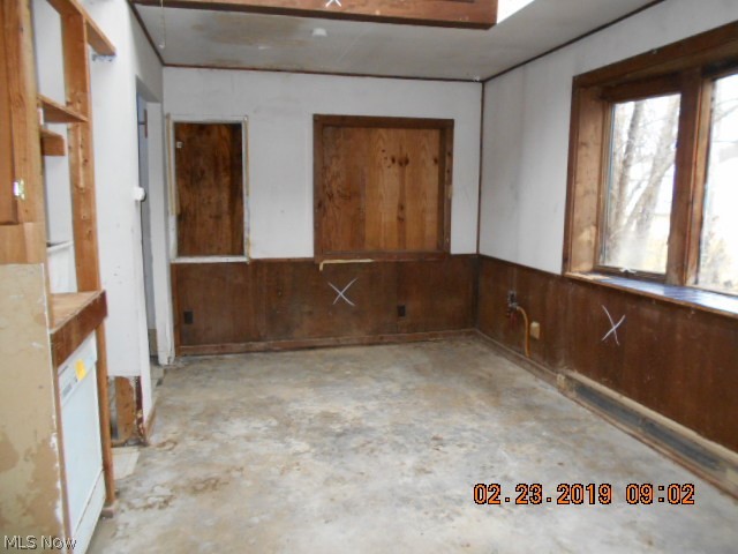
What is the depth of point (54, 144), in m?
2.157
